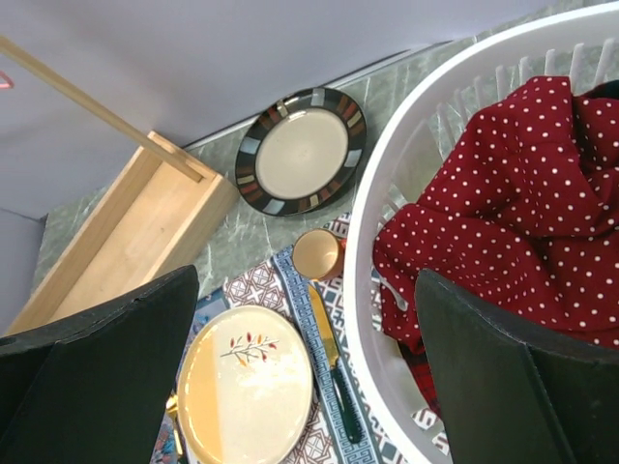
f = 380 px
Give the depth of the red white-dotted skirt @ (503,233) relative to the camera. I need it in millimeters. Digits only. 287
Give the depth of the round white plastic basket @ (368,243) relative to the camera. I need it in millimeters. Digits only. 347
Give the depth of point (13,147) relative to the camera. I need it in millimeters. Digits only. 691
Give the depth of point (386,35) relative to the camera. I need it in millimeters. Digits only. 569
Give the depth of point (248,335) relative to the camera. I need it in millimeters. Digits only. 517
